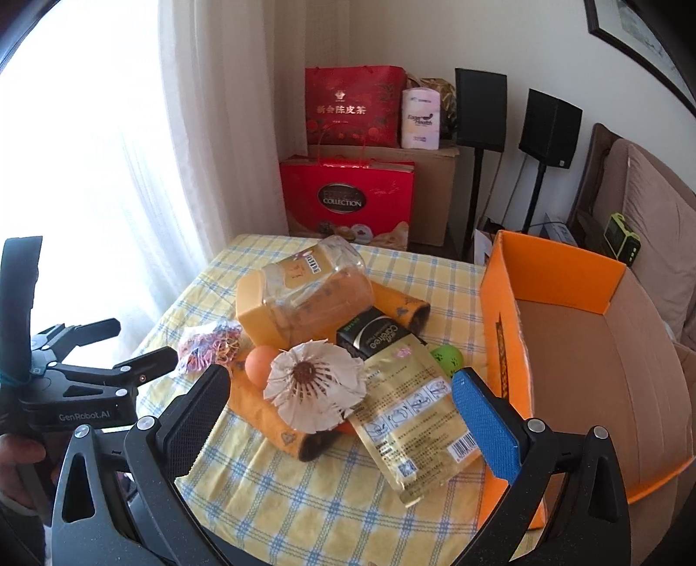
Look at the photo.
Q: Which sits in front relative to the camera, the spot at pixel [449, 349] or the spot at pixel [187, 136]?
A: Should be the spot at pixel [449, 349].
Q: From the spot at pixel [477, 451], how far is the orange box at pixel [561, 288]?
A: approx 26.3 centimeters
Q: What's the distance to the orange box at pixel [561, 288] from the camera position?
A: I'd say 27.3 centimeters.
